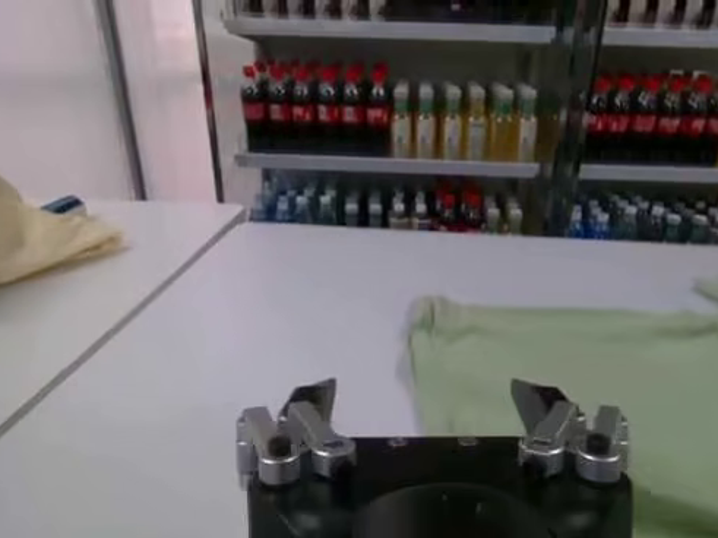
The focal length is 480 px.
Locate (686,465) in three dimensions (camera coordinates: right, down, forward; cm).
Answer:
(20.3, 12.2, 28.1)

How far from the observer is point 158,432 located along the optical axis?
1.054 feet

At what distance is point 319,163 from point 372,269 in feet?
3.153

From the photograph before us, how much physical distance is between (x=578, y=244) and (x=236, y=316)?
440 mm

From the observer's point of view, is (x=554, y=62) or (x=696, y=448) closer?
(x=696, y=448)

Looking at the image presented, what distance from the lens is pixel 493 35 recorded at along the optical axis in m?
1.286

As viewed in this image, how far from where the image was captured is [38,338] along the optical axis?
0.423 m

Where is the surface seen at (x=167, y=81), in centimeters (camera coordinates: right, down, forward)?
(-82.7, -81.5, 216.2)

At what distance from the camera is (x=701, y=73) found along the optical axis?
1.367 meters

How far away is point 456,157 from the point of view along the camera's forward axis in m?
1.417

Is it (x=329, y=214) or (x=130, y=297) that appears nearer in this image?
(x=130, y=297)

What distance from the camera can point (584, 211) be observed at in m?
1.527

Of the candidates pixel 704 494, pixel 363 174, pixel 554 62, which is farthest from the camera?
pixel 363 174

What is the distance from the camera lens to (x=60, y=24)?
1999mm

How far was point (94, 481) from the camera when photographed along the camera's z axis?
286 millimetres

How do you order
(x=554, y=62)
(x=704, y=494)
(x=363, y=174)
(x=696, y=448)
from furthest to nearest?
(x=363, y=174)
(x=554, y=62)
(x=696, y=448)
(x=704, y=494)

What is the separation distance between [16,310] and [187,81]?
1942 millimetres

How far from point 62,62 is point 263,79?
1159mm

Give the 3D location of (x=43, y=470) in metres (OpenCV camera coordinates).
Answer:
(-0.186, 0.119, 0.295)

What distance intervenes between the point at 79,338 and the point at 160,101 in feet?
6.737

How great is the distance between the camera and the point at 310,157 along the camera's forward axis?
4.682ft

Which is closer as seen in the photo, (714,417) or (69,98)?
(714,417)

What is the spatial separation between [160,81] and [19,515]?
7.300 ft
